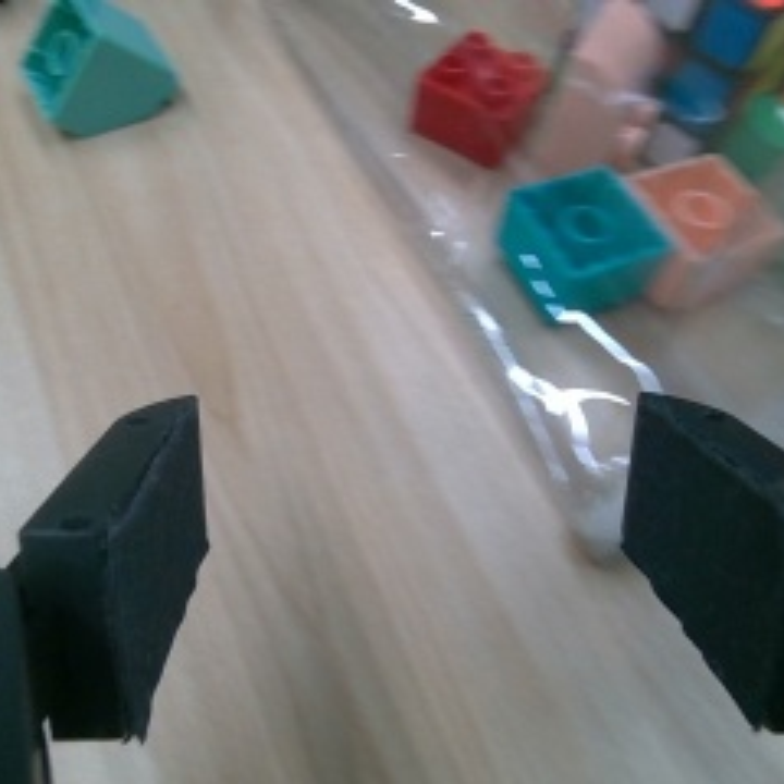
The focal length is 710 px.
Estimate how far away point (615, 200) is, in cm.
18.6
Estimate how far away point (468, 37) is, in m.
0.220
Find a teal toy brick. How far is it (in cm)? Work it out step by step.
Position in the image: (99, 73)
Endpoints: (29, 87), (155, 40)
Apparent size = sqrt((155 - 29)^2 + (87 - 40)^2) = 134 px
True size: about 4.1 cm
Distance from the camera = focal length * true size / apparent size = 710 * 4.1 / 134 = 21.7 cm
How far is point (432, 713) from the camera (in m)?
0.142
